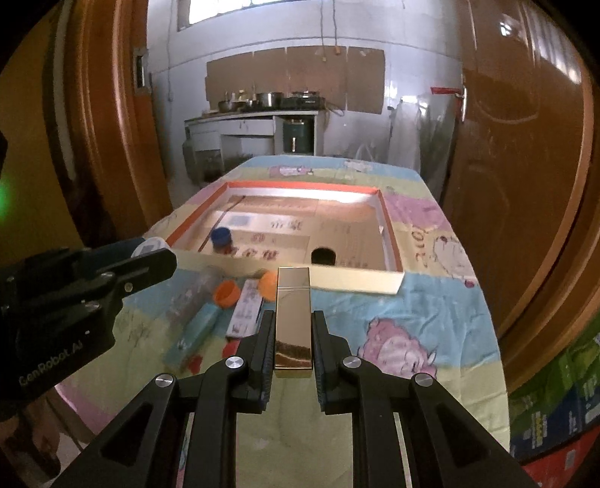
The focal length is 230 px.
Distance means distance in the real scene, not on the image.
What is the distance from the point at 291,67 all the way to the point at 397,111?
117.1 centimetres

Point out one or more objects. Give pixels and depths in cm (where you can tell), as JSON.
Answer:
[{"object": "white box", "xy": [245, 311], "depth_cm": 21.5}, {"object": "teal box", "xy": [194, 334], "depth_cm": 19.2}, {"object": "shiny gold box", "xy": [293, 322], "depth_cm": 10.6}, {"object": "clear tube", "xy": [190, 296]}]

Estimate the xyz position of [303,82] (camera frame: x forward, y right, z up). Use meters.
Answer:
(1.799, 0.038, 1.510)

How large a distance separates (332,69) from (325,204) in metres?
2.00

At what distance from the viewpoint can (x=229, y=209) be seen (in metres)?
0.40

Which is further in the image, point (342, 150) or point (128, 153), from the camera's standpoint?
point (342, 150)

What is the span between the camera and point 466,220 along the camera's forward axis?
76.5cm

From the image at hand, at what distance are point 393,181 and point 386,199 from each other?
126 mm

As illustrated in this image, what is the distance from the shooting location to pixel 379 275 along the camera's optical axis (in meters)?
0.23

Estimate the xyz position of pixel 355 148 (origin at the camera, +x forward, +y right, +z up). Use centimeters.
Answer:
(203.2, 52.5, 90.3)

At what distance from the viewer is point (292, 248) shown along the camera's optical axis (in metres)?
0.31

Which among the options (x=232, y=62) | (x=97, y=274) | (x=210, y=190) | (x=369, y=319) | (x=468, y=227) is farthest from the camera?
(x=232, y=62)

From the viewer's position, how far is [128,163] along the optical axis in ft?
0.98

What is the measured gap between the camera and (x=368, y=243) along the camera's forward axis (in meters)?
0.31

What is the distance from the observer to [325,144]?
6.779ft

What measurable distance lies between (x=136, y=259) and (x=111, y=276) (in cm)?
2.2

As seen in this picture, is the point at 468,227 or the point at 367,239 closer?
the point at 367,239

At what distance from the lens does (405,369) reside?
16.9 cm
